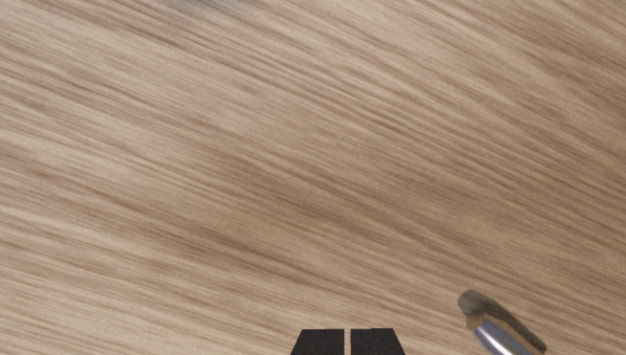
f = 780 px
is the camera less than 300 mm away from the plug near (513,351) yes
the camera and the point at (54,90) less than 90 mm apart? no
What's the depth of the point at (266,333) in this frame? 198 mm
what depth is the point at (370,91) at 166 mm
